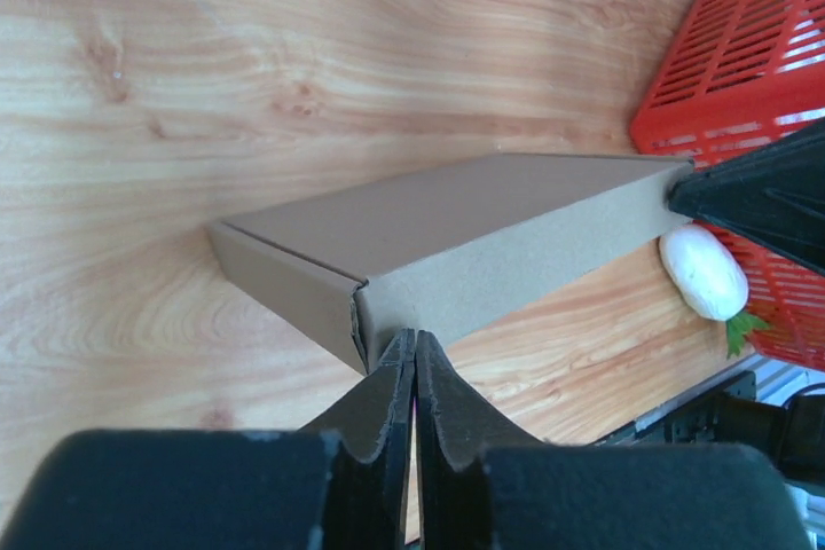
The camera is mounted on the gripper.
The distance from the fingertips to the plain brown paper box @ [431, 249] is 29mm.
